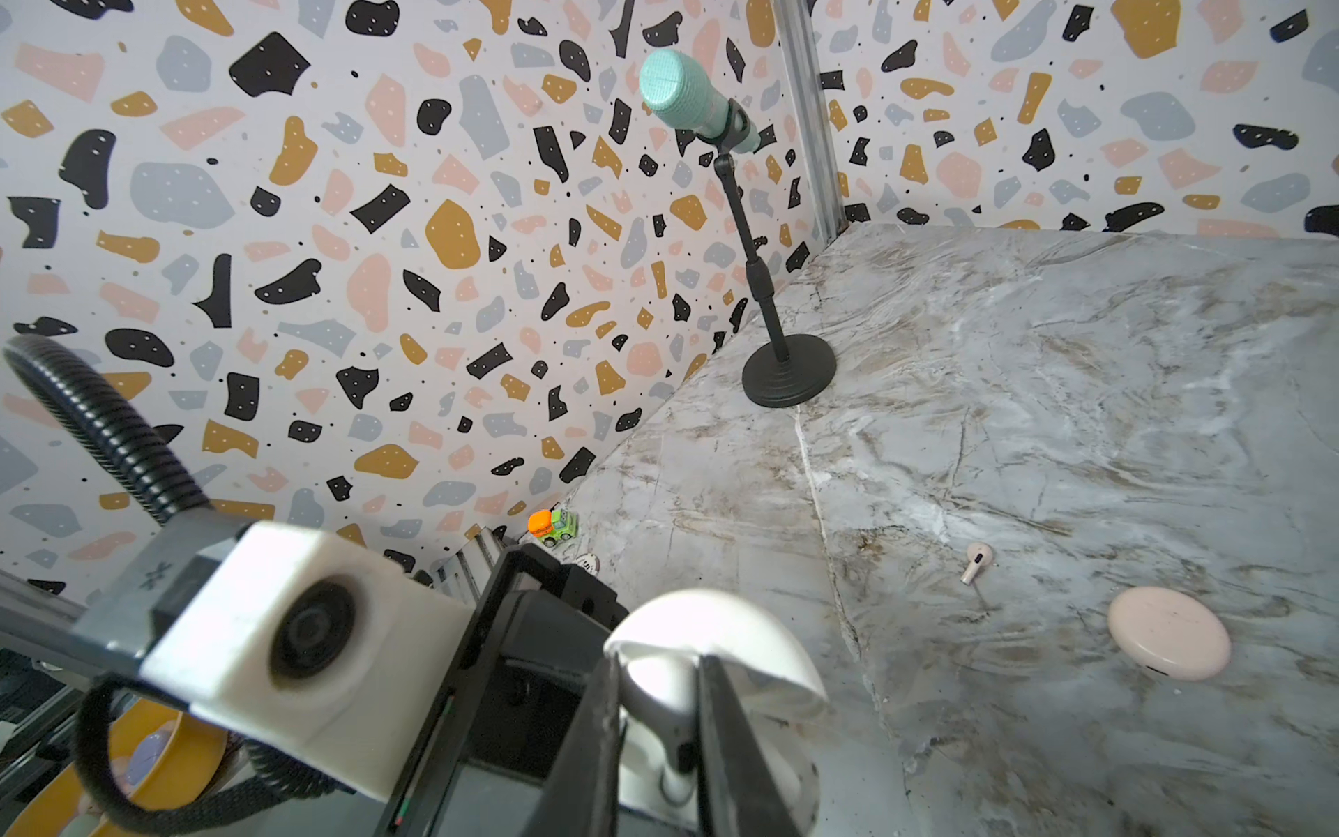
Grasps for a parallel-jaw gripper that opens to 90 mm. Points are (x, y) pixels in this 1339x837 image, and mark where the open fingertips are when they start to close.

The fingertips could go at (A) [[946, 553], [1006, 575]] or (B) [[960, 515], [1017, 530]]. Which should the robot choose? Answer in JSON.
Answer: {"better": "A", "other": "misses"}

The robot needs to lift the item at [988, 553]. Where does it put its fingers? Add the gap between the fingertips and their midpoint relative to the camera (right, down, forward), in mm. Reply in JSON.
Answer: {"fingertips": [[948, 554], [1007, 572]], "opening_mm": 38, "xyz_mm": [240, 105, 354]}

